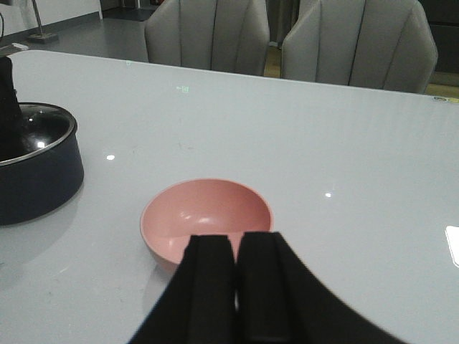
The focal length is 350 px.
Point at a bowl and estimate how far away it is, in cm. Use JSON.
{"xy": [196, 207], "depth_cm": 40.9}
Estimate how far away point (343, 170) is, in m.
0.54
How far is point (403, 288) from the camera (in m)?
0.36
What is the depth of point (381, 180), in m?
0.52
